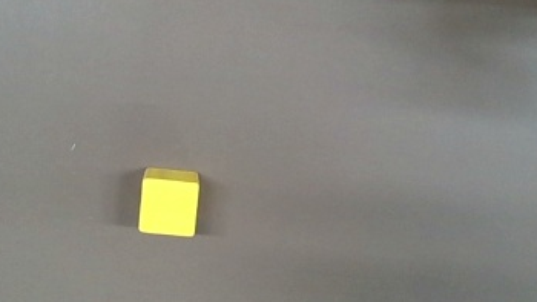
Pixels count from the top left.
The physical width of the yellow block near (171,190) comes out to 5 centimetres.
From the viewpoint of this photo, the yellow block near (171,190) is 52 centimetres away.
